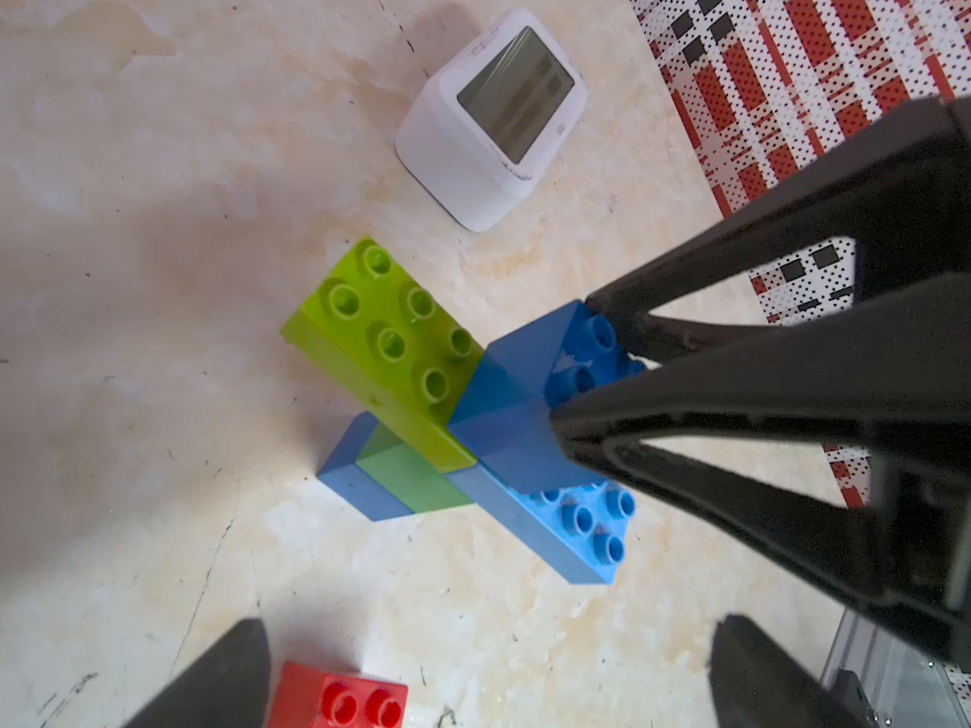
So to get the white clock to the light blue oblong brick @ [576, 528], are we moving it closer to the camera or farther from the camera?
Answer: closer
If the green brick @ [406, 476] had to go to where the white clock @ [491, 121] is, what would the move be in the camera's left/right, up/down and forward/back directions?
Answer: right by 1.2 inches / up by 6.2 inches / forward by 4.0 inches
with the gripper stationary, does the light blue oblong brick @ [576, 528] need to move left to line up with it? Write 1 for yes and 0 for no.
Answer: 1
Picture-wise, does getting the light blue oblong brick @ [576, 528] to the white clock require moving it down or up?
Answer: up
